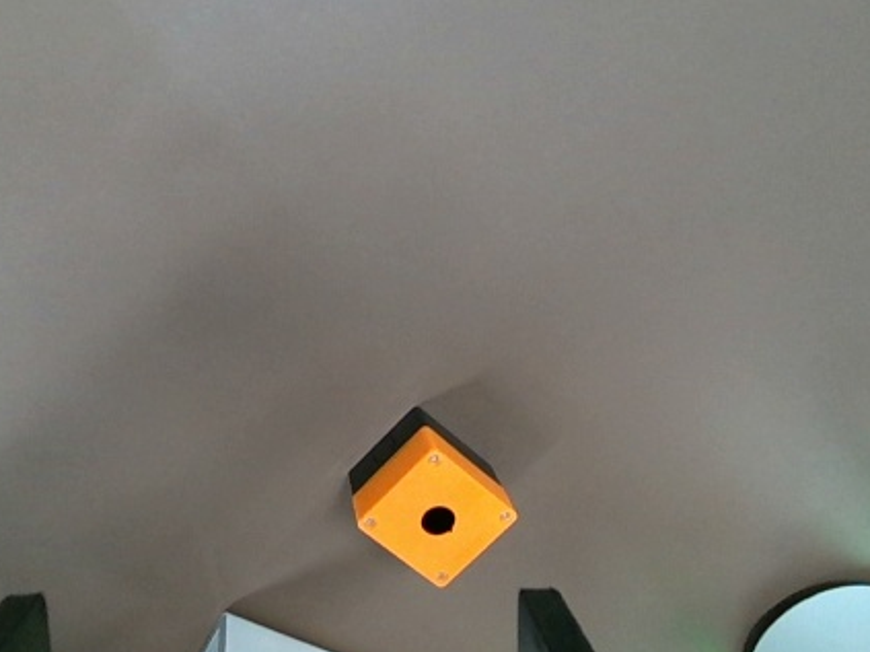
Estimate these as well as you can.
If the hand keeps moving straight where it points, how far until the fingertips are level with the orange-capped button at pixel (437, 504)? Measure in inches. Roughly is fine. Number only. 13
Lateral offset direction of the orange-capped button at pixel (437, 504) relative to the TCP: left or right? right
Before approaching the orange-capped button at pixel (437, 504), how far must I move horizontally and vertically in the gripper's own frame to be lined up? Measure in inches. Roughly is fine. 3 to the right, 4 down
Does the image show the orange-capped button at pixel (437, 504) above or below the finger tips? above
